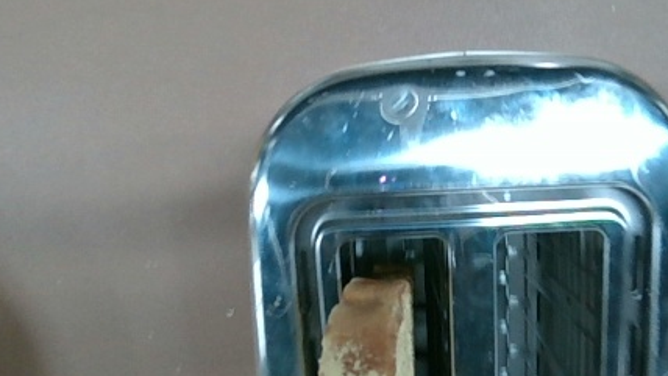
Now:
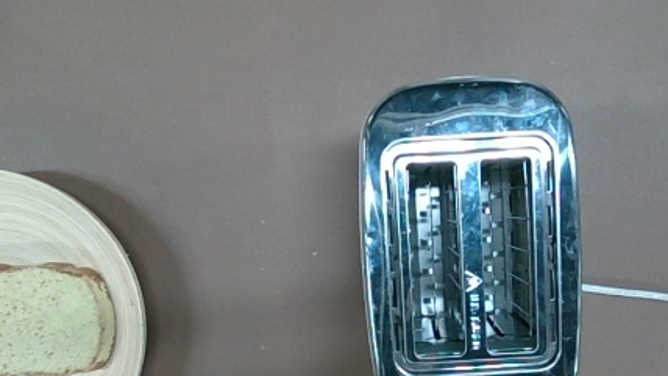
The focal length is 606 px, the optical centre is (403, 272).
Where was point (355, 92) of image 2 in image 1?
[286, 58]
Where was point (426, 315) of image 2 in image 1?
out of view
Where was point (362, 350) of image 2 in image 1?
out of view
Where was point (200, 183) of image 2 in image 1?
[46, 204]
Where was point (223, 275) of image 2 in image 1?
[93, 345]
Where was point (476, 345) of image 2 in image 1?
out of view
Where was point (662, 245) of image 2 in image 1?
out of view
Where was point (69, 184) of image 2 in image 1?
out of view
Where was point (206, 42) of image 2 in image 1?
out of view
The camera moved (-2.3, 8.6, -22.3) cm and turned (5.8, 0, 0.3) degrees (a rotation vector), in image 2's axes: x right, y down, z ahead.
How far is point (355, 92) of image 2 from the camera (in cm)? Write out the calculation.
Same point in image 1: (286, 58)
Lens distortion: small
With the camera's turn undone = (286, 58) rotated by (-5.8, 0, -0.3) degrees = (289, 125)
Parallax in x = 289 - 355 = -66 px
Pixels from centre = 289 - 403 = -114 px
Depth = (focal length × move right - pixels from centre × move ahead) / parallax = (606 × (-2.3) - (-114) × (-22.3)) / (-66) = (-1393.8 - 2542.2) / (-66) = -3936 / (-66) = 59.6 cm
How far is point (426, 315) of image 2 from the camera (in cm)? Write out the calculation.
Same point in image 1: out of view, so can't triangulate
Estimated depth ≈ 51.5 cm
